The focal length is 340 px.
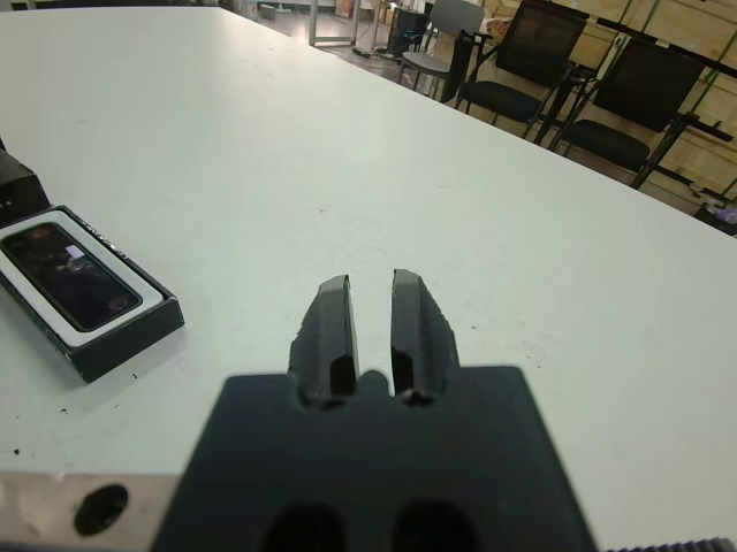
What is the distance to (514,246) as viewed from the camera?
309mm

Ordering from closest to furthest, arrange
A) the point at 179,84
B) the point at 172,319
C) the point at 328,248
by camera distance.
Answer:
the point at 172,319
the point at 328,248
the point at 179,84

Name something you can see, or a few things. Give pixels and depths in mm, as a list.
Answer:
- box (115, 332): 153 mm

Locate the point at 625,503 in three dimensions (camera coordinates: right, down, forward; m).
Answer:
(0.122, 0.104, 0.167)

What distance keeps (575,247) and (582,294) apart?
2.86 inches

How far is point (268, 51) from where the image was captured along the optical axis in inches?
22.97

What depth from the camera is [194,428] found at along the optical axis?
0.152 meters

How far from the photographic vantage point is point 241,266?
0.226 meters

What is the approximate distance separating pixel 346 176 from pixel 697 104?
6.738 ft

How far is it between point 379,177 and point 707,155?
2.057 meters

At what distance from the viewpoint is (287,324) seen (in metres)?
0.200

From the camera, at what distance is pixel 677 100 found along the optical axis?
1.498m

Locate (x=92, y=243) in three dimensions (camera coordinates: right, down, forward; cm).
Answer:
(-15.8, -2.8, 18.6)

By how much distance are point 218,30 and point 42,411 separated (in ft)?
2.388

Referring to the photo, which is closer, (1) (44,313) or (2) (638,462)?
(1) (44,313)

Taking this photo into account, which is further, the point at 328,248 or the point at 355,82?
the point at 355,82

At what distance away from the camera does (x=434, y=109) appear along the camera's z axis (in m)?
0.539

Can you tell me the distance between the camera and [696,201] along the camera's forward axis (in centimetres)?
168.7
